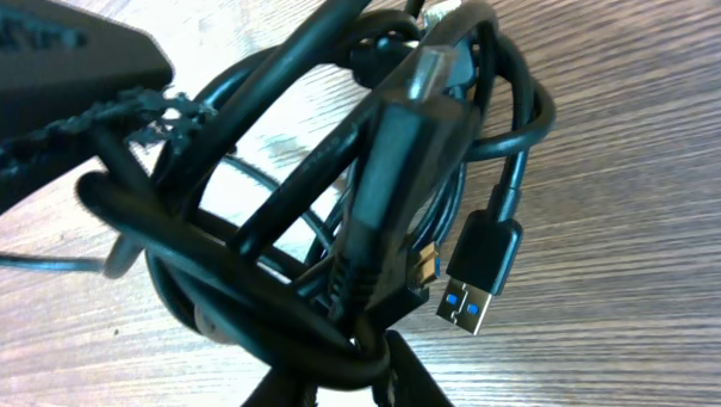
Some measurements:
distance camera to point (x=540, y=56): 14 centimetres
point (x=225, y=376)–point (x=540, y=56) distance: 20 centimetres
further back: point (x=225, y=376) or point (x=35, y=202): point (x=35, y=202)
Euclidean point (x=653, y=26)–point (x=122, y=388): 32 centimetres
point (x=653, y=26) distance from lens: 12 centimetres
camera-to-point (x=471, y=174) distance: 15 centimetres
farther from camera (point (x=122, y=388) vs point (x=29, y=187)): point (x=122, y=388)
